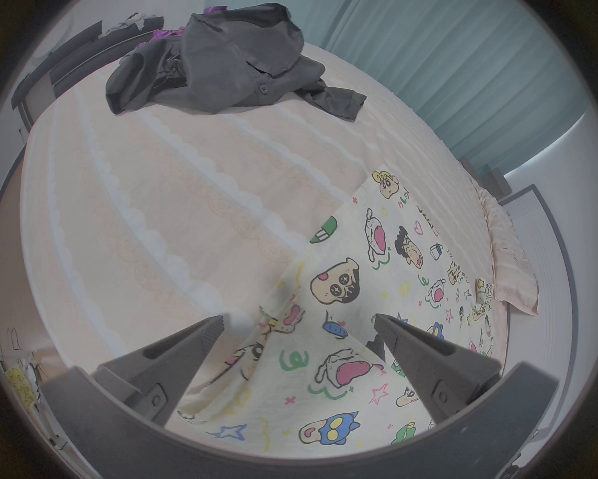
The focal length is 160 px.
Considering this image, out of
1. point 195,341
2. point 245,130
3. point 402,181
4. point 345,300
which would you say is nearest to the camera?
point 195,341

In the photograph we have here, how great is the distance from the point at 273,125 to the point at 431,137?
83.5cm

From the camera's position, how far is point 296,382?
83mm

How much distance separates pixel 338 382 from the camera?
3.78 inches

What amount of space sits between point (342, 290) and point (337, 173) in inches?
5.15

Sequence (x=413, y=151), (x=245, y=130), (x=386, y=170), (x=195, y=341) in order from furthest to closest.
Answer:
1. (x=413, y=151)
2. (x=386, y=170)
3. (x=245, y=130)
4. (x=195, y=341)

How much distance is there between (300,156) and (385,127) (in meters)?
0.302

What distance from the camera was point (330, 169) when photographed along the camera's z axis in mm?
179

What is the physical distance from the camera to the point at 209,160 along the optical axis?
0.437 ft

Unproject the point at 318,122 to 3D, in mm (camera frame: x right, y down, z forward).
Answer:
(31, -181, 213)

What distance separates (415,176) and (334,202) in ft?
0.792

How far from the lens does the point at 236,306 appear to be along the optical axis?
0.341 ft

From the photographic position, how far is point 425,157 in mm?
352

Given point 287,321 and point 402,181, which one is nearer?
point 287,321

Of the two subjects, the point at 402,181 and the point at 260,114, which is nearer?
the point at 260,114

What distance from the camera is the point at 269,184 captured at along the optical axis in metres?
0.145

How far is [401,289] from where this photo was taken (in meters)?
0.158

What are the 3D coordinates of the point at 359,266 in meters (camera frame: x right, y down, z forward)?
(0.057, 0.025, 0.146)

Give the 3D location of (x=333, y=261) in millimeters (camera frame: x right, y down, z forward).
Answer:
(30, 19, 138)

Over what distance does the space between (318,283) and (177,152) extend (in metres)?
0.182

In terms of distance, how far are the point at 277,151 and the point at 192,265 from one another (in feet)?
0.464

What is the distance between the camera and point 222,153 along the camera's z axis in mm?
141

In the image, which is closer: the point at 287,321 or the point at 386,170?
the point at 287,321
